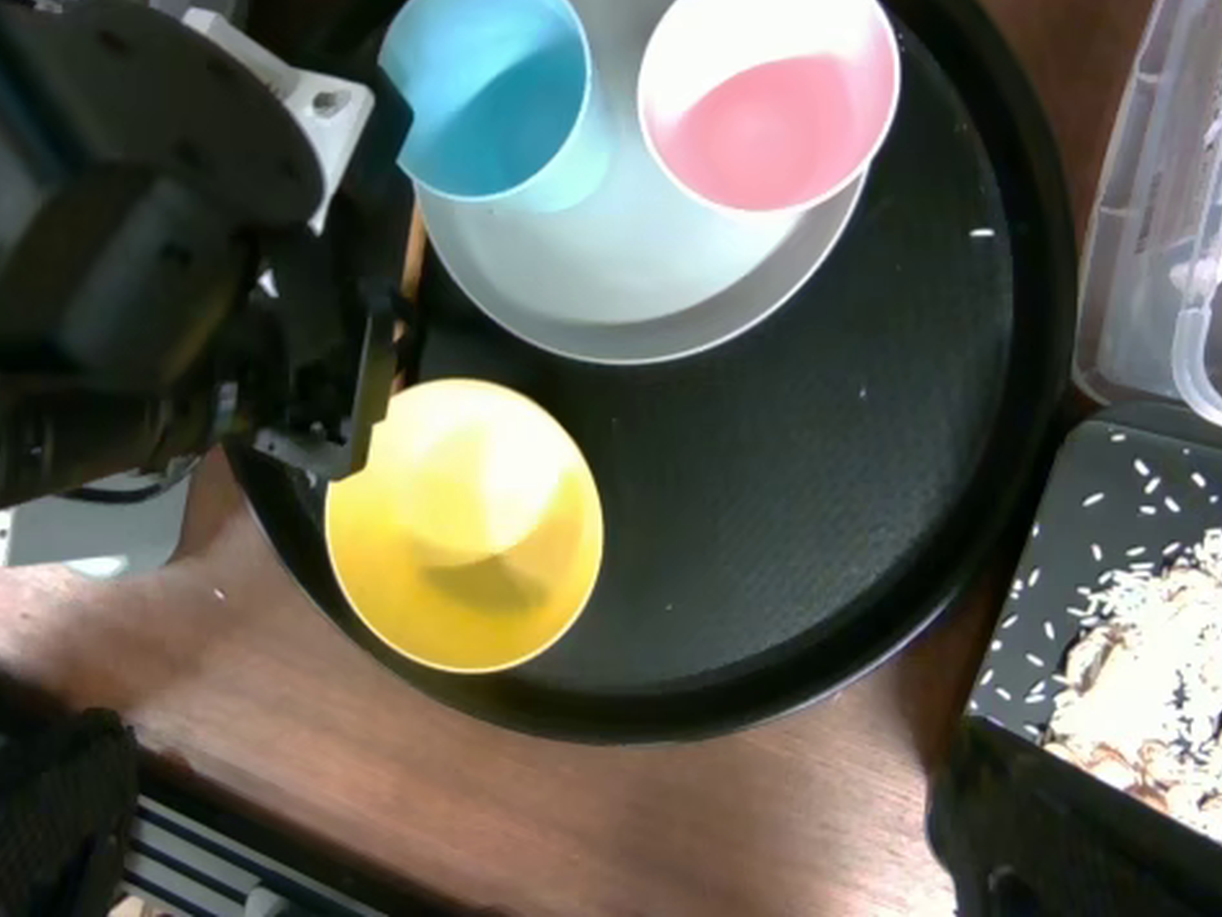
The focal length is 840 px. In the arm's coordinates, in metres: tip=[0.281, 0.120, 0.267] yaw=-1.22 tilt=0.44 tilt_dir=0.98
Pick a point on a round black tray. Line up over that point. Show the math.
Round black tray: pixel (815, 461)
Going straight down, the gripper lands at: (707, 484)
Error right in the picture ~ 0.044 m
Error up in the picture ~ 0.012 m
Picture right, in the arm's axes = (cos(yaw), sin(yaw)) = (cos(-1.22), sin(-1.22)) = (0.344, -0.939)
Picture up, in the arm's axes = (-sin(yaw), cos(yaw)) = (0.939, 0.344)
Move = error right * picture right + error up * picture up = 0.044 * (0.344, -0.939) + 0.012 * (0.939, 0.344) = (0.026, -0.037) m
Goal = tip + move = (0.281, 0.120) + (0.026, -0.037) = (0.307, 0.083) m
Distance to move = sqrt(0.026**2 + (-0.037)**2) = 0.045 m
Already lined up (within 0.02 m)? 0.045 >= 0.02, so no
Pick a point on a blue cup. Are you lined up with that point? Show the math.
Blue cup: pixel (489, 65)
Going straight down, the gripper lands at: (707, 484)
Error right in the picture ~ -0.084 m
Error up in the picture ~ 0.166 m
Picture right, in the arm's axes = (cos(yaw), sin(yaw)) = (cos(-1.22), sin(-1.22)) = (0.344, -0.939)
Picture up, in the arm's axes = (-sin(yaw), cos(yaw)) = (0.939, 0.344)
Move = error right * picture right + error up * picture up = -0.084 * (0.344, -0.939) + 0.166 * (0.939, 0.344) = (0.127, 0.136) m
Goal = tip + move = (0.281, 0.120) + (0.127, 0.136) = (0.408, 0.256) m
Distance to move = sqrt(0.127**2 + 0.136**2) = 0.186 m
Lined up (within 0.02 m)? 0.186 >= 0.02, so no
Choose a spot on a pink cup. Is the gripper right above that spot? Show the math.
Pink cup: pixel (771, 65)
Going straight down, the gripper lands at: (707, 484)
Error right in the picture ~ 0.022 m
Error up in the picture ~ 0.165 m
Picture right, in the arm's axes = (cos(yaw), sin(yaw)) = (cos(-1.22), sin(-1.22)) = (0.344, -0.939)
Picture up, in the arm's axes = (-sin(yaw), cos(yaw)) = (0.939, 0.344)
Move = error right * picture right + error up * picture up = 0.022 * (0.344, -0.939) + 0.165 * (0.939, 0.344) = (0.163, 0.036) m
Goal = tip + move = (0.281, 0.120) + (0.163, 0.036) = (0.444, 0.156) m
Distance to move = sqrt(0.163**2 + 0.036**2) = 0.167 m
Lined up (within 0.02 m)? 0.167 >= 0.02, so no
